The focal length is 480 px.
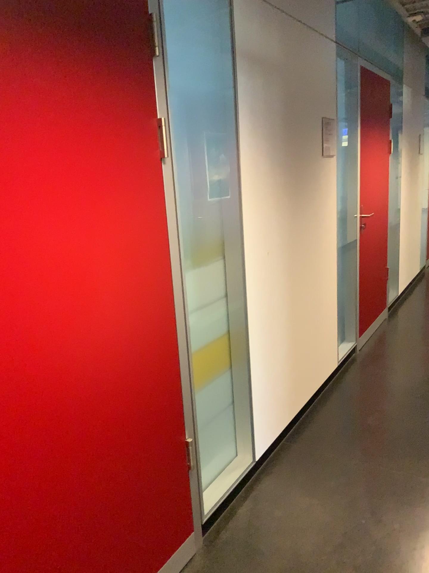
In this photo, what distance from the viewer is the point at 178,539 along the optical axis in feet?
5.86

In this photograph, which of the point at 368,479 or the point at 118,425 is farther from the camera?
the point at 368,479

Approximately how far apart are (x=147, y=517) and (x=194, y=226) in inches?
42.4

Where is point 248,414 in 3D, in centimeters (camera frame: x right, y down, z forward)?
(16, 63, 224)

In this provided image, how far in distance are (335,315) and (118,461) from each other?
6.99ft

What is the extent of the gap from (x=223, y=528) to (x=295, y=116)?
1.97m

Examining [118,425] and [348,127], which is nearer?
[118,425]

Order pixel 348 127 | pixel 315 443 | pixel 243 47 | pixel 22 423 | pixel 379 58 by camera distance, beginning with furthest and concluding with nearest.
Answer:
1. pixel 379 58
2. pixel 348 127
3. pixel 315 443
4. pixel 243 47
5. pixel 22 423

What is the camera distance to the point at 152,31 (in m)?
1.45

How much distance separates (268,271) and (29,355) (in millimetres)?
1333

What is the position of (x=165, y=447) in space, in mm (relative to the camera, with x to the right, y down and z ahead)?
(-171, 593, 1684)

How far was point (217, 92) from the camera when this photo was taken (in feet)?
6.28

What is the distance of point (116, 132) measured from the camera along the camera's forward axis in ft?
4.48

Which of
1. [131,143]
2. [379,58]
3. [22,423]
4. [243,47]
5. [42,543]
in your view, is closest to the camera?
[22,423]

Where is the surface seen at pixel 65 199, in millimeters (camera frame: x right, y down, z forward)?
(-383, -208, 1222)

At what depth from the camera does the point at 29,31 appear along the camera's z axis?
3.62 feet

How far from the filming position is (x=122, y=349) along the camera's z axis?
145cm

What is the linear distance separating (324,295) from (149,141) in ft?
6.19

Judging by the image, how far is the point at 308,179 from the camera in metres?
2.69

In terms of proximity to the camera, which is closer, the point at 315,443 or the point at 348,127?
the point at 315,443

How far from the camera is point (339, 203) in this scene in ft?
10.5

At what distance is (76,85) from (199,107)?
0.73 m

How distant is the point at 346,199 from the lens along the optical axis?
10.8 ft
